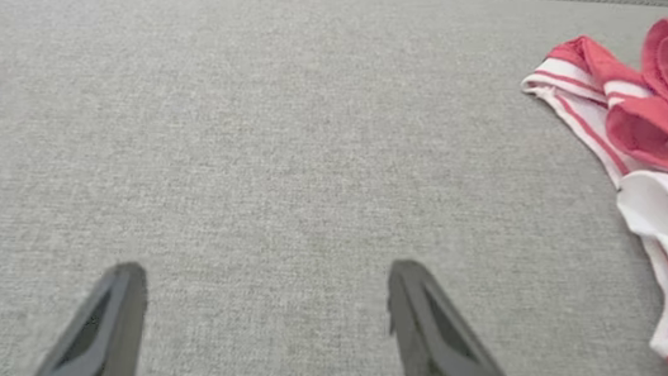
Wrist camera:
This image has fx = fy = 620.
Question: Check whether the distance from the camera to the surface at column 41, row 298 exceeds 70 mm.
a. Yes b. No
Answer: a. Yes

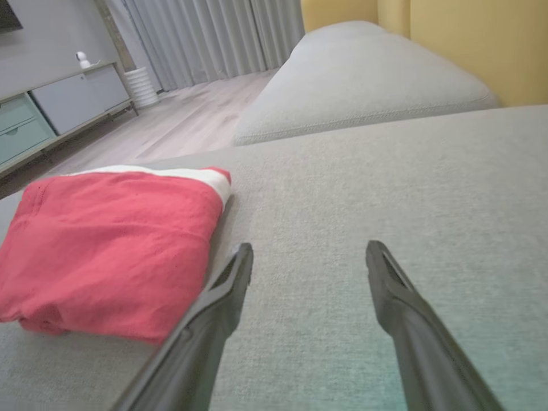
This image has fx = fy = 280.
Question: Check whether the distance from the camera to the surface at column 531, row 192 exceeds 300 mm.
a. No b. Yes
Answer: a. No

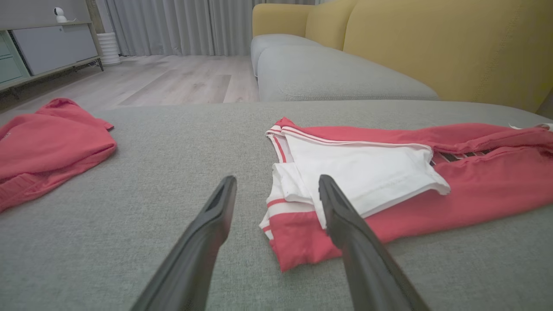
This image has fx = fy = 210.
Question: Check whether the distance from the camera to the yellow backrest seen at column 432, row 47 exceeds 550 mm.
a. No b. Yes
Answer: b. Yes

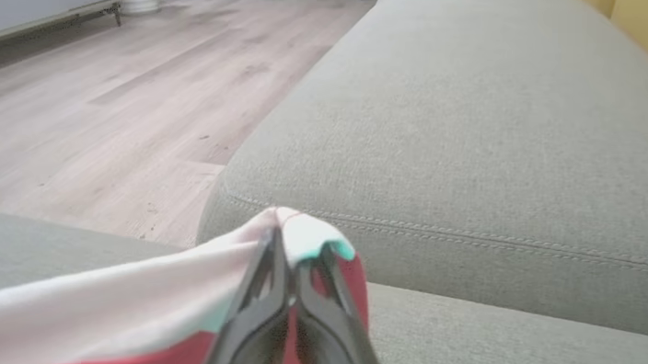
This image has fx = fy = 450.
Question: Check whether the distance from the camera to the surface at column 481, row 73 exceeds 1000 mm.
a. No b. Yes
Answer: a. No

